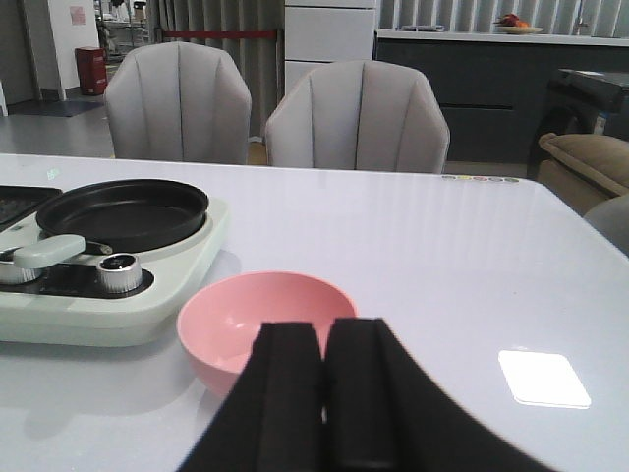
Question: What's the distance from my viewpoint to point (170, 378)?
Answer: Its depth is about 380 millimeters.

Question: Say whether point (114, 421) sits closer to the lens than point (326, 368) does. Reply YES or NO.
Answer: NO

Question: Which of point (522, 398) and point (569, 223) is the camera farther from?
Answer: Point (569, 223) is the farther one.

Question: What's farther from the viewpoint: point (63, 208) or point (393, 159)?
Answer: It would be point (393, 159).

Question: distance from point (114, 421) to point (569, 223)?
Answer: roughly 640 millimeters

